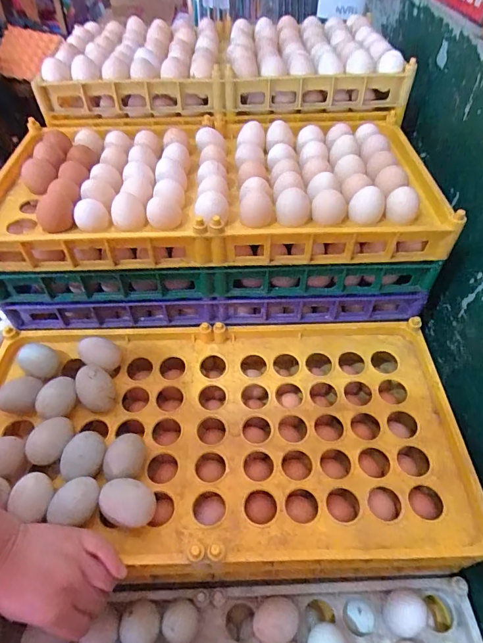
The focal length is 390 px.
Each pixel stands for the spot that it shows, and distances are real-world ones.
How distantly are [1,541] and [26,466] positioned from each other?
10.5cm

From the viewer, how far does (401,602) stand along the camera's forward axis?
430mm

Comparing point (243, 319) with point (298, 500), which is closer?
point (298, 500)

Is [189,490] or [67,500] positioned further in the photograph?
[189,490]

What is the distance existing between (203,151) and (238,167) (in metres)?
0.063

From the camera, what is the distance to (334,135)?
1.883 ft

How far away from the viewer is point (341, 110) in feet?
2.063

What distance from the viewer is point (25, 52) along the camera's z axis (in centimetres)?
173.6

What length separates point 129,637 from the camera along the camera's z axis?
0.413m

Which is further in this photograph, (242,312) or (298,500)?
(242,312)

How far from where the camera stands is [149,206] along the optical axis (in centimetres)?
47.4

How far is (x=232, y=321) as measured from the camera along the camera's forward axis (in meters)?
0.572

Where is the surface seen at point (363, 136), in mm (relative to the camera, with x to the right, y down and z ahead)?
(179, -272, 568)

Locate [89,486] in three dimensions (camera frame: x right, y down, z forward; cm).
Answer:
(-16.1, 17.6, 41.1)

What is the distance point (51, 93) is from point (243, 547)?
2.224ft

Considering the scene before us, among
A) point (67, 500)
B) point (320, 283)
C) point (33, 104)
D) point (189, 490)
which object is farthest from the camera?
point (33, 104)

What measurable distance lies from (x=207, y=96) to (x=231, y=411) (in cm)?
47.7

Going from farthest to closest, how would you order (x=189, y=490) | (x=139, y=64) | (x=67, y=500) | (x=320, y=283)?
(x=139, y=64)
(x=320, y=283)
(x=189, y=490)
(x=67, y=500)

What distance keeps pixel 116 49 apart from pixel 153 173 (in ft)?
0.891

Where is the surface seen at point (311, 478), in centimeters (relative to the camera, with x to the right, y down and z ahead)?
(8.1, 18.3, 45.0)

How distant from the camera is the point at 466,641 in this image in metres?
0.431

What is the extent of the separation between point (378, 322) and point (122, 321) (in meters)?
0.372

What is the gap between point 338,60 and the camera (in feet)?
2.073
